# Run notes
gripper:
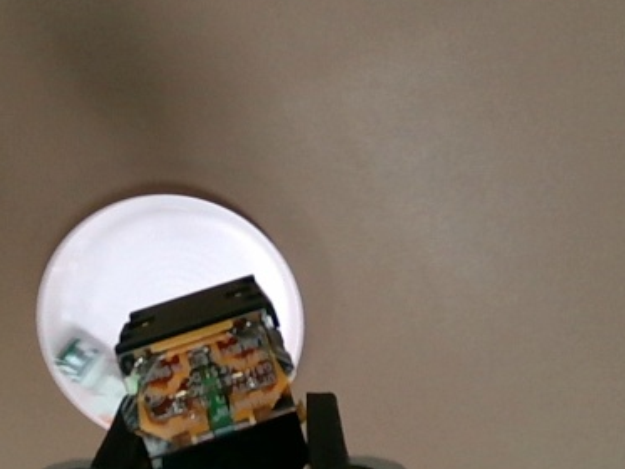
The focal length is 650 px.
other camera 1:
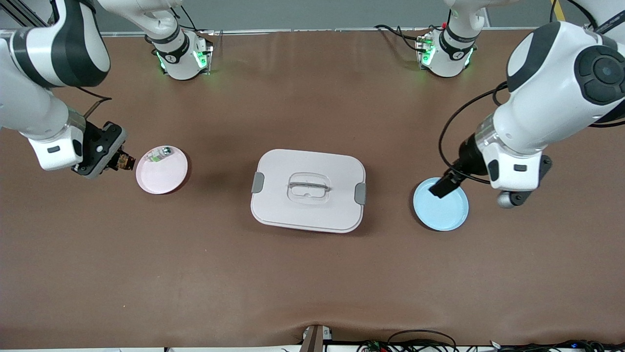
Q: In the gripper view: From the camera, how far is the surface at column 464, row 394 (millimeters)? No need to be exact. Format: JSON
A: {"answer_mm": 490}
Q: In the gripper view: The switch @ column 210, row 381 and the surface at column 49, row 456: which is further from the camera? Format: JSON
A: {"answer": "surface at column 49, row 456"}
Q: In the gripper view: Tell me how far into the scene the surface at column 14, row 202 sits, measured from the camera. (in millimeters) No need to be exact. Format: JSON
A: {"answer_mm": 447}
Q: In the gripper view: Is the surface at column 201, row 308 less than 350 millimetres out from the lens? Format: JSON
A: {"answer": true}
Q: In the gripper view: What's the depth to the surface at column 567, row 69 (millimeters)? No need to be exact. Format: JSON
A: {"answer_mm": 441}
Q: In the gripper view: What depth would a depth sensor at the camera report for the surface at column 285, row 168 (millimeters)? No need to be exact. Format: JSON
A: {"answer_mm": 449}
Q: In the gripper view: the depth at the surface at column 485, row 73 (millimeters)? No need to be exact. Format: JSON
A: {"answer_mm": 440}
